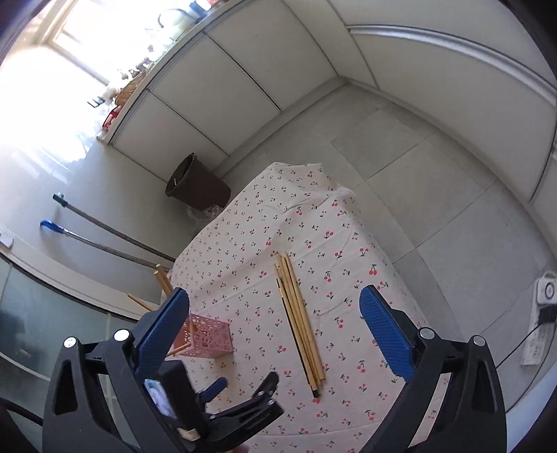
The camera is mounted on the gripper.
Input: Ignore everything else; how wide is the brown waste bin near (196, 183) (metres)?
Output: Roughly 0.212 m.
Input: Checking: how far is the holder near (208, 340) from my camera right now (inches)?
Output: Roughly 13.5 in.
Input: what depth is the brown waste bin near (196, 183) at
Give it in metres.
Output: Roughly 0.977 m.
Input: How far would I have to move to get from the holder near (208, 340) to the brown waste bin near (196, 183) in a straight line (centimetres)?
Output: Roughly 80.7 cm.
